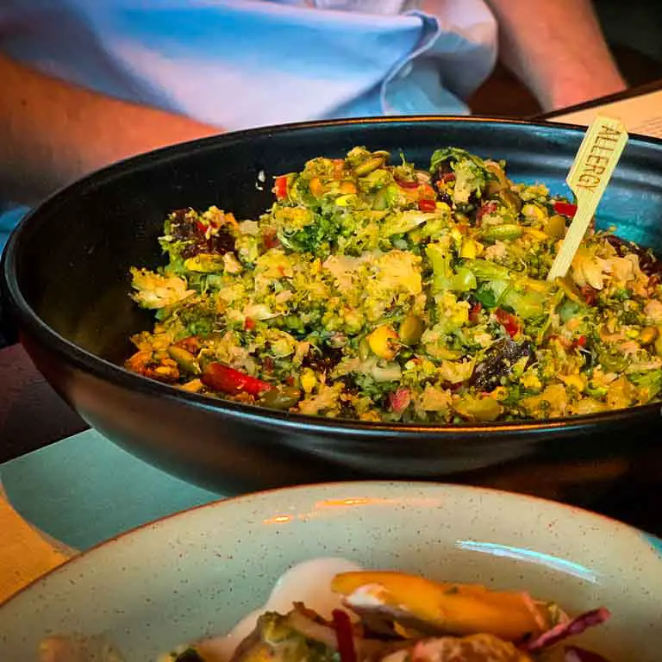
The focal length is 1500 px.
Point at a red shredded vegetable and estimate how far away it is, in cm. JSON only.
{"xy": [567, 629], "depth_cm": 33.1}
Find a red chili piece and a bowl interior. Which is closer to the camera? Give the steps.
Red chili piece: at (232, 380), depth: about 46.2 cm
Bowl interior: at (227, 168), depth: about 54.5 cm
Comparison: 46.2 < 54.5
Closer to the camera: red chili piece
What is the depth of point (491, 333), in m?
0.460
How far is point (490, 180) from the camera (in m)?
0.514
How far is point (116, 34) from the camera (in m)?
0.695
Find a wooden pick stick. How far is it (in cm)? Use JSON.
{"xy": [590, 184], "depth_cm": 47.7}
